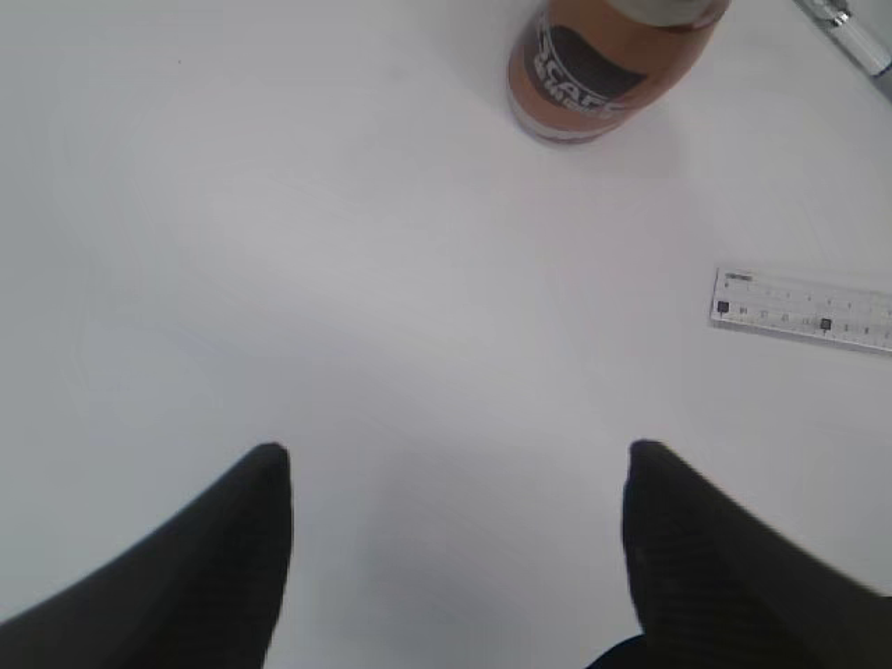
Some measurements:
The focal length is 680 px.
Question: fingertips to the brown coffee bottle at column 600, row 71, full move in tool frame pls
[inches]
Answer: right 1.9 inches, up 2.6 inches, forward 5.6 inches

